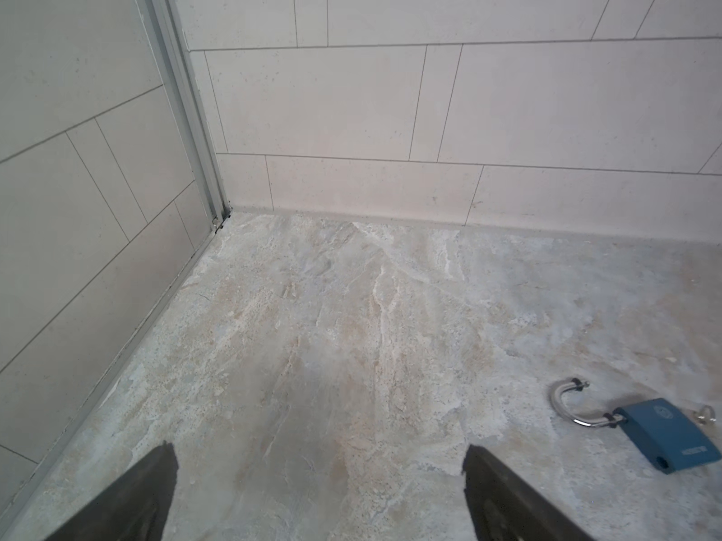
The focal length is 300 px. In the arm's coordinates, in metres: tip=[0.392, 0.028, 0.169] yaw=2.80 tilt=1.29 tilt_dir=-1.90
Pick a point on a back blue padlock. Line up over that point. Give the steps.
Back blue padlock: pixel (668, 437)
Spot straight below the gripper: below the picture
Offset right in the picture ≈ 0.253 m
Offset up in the picture ≈ 0.057 m
Picture right, in the arm's axes = (cos(yaw), sin(yaw)) = (cos(2.80), sin(2.80)) = (-0.942, 0.335)
Picture up, in the arm's axes = (-sin(yaw), cos(yaw)) = (-0.335, -0.942)
Move = offset right × picture right + offset up × picture up = 0.253 × (-0.942, 0.335) + 0.057 × (-0.335, -0.942) = (-0.257, 0.031) m
New position = tip + move = (0.392, 0.028) + (-0.257, 0.031) = (0.135, 0.059) m
Distance to move = √((-0.257)² + 0.031²) = 0.259 m
Lined up to begin with (within 0.02 m)? 0.259 ≥ 0.02, so no
